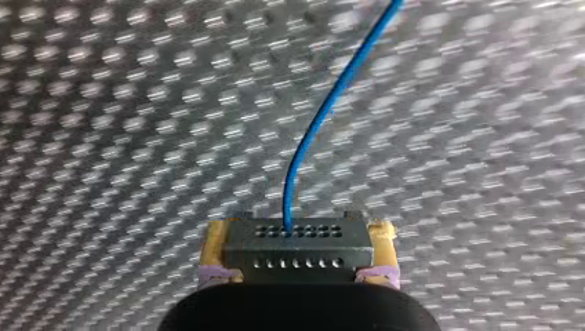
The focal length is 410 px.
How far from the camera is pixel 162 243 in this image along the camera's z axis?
0.287 m

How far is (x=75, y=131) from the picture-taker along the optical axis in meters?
0.249

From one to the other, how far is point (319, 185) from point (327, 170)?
12 mm

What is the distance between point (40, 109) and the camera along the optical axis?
244mm

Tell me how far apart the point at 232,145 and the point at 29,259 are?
21.0 centimetres

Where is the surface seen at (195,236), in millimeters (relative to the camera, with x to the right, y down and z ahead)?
(-66, 40, 279)

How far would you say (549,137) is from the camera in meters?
0.203

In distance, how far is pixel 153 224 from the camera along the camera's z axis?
279 millimetres

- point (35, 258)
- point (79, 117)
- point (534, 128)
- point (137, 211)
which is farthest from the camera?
point (35, 258)

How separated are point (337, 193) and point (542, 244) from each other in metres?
0.119

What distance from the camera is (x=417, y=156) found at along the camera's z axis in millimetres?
221

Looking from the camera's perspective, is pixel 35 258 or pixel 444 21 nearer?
pixel 444 21

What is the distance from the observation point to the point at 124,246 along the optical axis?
0.295 meters

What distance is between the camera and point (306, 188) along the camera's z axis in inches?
9.58

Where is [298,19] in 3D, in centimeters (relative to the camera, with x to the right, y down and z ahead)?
(0.2, -7.3, 19.4)
